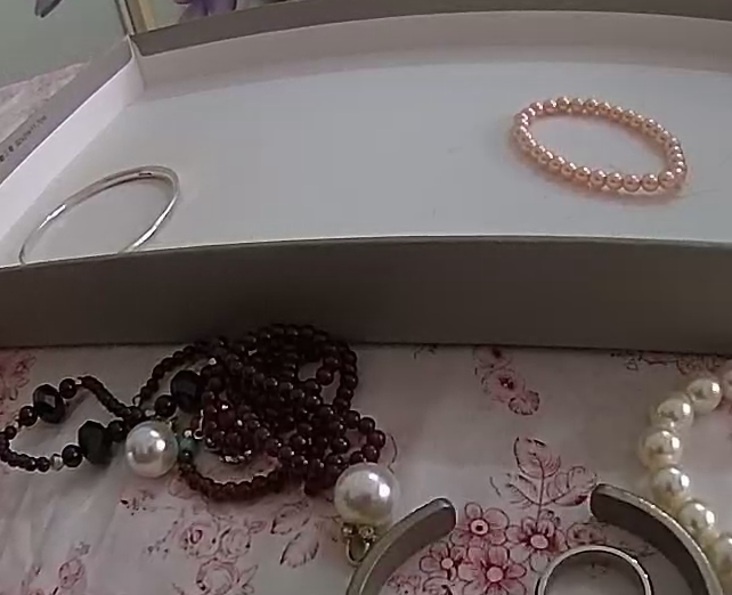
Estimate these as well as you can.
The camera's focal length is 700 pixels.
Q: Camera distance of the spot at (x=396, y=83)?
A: 11.6 inches.
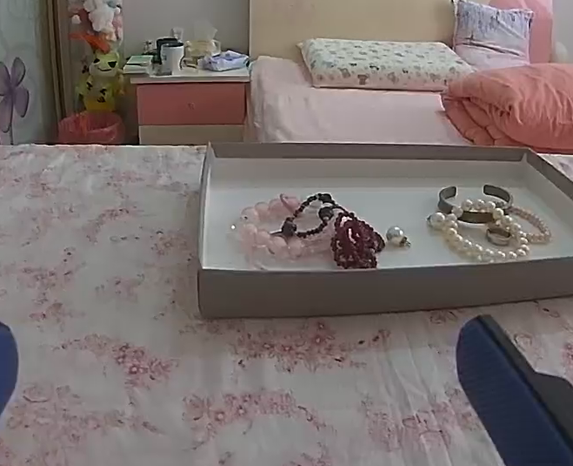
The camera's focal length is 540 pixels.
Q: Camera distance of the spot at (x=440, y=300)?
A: 12.6 inches.
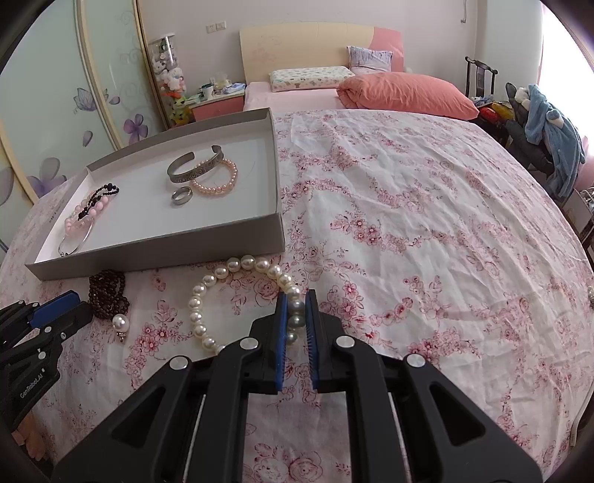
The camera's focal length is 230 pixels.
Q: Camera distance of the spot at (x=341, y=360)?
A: 2.6 inches.
